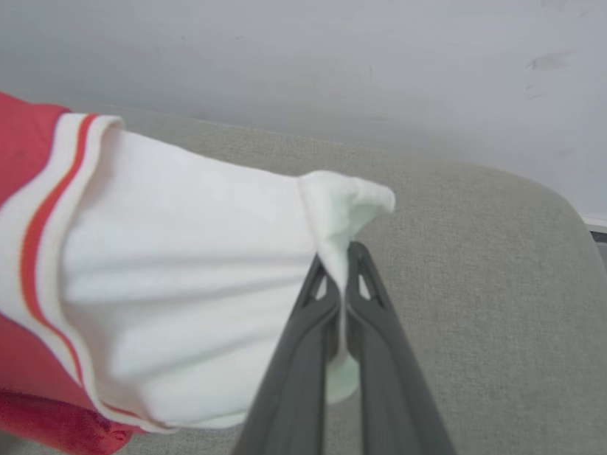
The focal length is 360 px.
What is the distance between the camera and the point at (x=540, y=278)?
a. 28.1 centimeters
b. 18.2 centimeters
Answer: a.
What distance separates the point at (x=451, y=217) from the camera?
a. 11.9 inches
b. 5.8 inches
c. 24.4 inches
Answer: a.
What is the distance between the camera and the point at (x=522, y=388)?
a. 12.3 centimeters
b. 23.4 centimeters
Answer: b.
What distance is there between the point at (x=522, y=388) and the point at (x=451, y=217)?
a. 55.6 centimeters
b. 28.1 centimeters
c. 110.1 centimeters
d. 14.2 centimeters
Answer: d.
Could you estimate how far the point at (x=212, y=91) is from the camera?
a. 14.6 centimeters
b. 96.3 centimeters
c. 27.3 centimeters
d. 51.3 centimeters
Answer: d.
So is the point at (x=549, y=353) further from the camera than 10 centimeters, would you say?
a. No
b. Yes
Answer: b.
